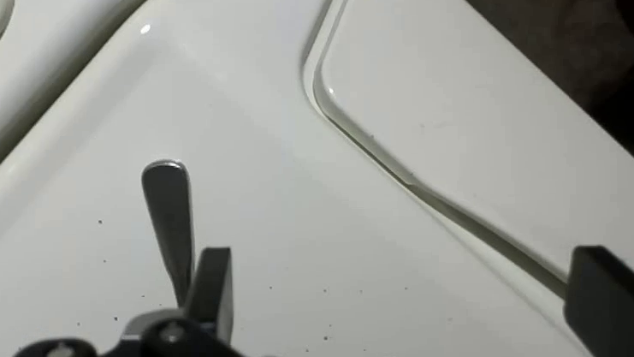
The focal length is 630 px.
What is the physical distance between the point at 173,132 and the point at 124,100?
0.093ft

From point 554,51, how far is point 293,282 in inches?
40.75

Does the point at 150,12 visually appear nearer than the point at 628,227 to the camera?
Yes

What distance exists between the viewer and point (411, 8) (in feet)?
1.226

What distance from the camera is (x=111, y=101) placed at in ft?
1.001

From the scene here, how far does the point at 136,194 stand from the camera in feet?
1.014

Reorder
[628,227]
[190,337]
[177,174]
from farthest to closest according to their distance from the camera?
1. [628,227]
2. [177,174]
3. [190,337]

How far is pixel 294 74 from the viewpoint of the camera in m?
0.326

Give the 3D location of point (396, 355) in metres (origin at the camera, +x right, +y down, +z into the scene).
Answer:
(0.041, 0.091, 0.324)

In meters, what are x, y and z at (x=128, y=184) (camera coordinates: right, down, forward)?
(-0.094, 0.003, 0.308)

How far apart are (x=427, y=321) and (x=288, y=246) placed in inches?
3.22

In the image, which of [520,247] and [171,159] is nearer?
[171,159]

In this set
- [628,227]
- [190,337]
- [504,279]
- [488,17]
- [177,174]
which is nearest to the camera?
[190,337]

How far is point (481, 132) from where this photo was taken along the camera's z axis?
1.192 ft

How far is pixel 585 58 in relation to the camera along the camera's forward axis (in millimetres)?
1210

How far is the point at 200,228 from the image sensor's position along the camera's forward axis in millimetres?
313

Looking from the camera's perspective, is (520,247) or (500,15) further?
(500,15)

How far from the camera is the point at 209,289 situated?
130 millimetres

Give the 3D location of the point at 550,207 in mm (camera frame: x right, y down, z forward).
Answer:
(133, 17, 366)

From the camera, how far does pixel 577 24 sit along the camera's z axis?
1.209 meters

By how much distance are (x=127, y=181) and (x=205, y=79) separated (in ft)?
0.210

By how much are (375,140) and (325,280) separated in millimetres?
78
